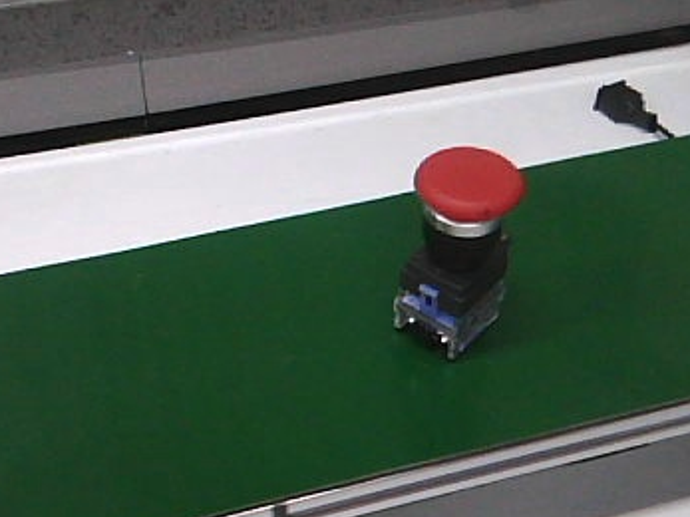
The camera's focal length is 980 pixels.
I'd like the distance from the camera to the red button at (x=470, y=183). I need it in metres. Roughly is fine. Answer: 0.34m
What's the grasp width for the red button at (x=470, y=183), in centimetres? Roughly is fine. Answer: 4cm
